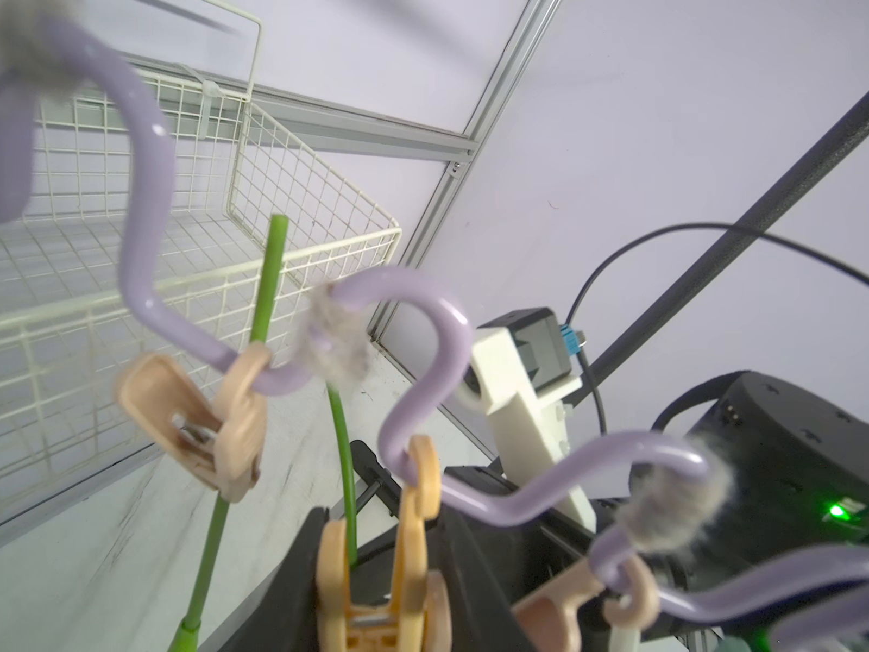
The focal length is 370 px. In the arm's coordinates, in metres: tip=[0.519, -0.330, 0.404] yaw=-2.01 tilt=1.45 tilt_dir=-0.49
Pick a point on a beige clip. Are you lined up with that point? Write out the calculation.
Beige clip: pixel (410, 623)
Spot straight below the gripper: (386, 528)
Offset right in the picture ~ 0.000 m
Offset up in the picture ~ -0.023 m
Picture right, in the arm's axes = (cos(yaw), sin(yaw)) = (cos(-2.01), sin(-2.01)) = (-0.425, -0.905)
Picture up, in the arm's axes = (-sin(yaw), cos(yaw)) = (0.905, -0.425)
Move = offset right * picture right + offset up * picture up = 0.000 * (-0.425, -0.905) + (-0.023) * (0.905, -0.425) = (-0.021, 0.010) m
Target = tip + move = (0.519, -0.330) + (-0.021, 0.010) = (0.498, -0.320) m
Distance to move = sqrt((-0.021)**2 + 0.010**2) = 0.023 m
Lined up (within 0.02 m)? 0.023 >= 0.02, so no
